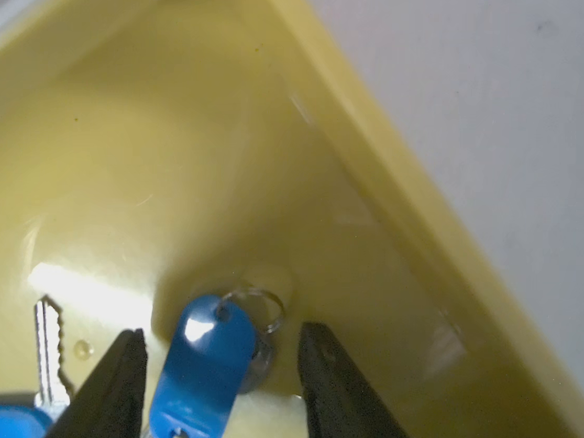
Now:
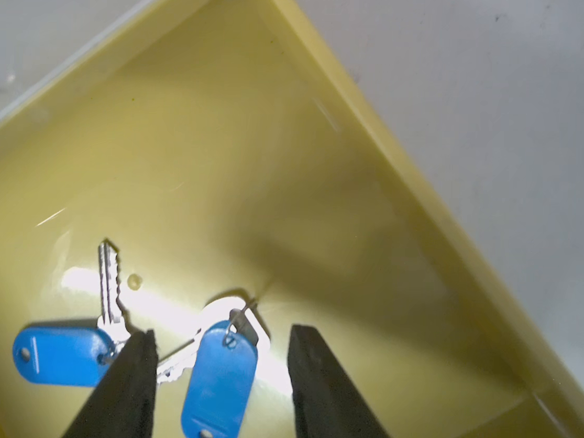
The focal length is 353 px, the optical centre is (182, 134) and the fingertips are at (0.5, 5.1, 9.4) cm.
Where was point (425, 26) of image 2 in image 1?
[449, 31]
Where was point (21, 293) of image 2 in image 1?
out of view
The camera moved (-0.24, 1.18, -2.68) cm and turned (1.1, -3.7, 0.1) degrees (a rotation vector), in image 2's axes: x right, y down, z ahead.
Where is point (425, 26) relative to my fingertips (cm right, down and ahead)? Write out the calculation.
Match in image 1: (449, 31)
Lens distortion: small
With the camera's turn undone = (449, 31) rotated by (-1.1, 3.7, -0.1) degrees = (485, 33)
Parallax in x = 485 − 425 = 60 px
Pixels from centre = 485 − 182 = 303 px
Depth = (focal length × move right − pixels from centre × move ahead) / parallax = (353 × (-0.24) − 303 × (-2.68)) / 60 = (-84.72 − (-812.04)) / 60 = 727.32 / 60 = 12.1 cm
Right of the camera ≈ 8.3 cm
Down from the camera ≈ -3.4 cm
From the fingertips = (right, down, depth) − fingertips = (8.3, -3.4, 12.1) − (0.5, 5.1, 9.4) = (7.8, -8.5, 2.7) cm
Between the fingers? no
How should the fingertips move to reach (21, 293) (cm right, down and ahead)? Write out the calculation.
Match in image 1: out of view, so can't triangulate
Depth ≈ 15.0 cm
Right of the camera ≈ -6.9 cm
Down from the camera ≈ 6.3 cm
From the fingertips = (right, down, depth) − fingertips = (-6.9, 6.3, 15.0) − (0.5, 5.1, 9.4) = (-7.4, 1.2, 5.6) cm
Between the fingers? no
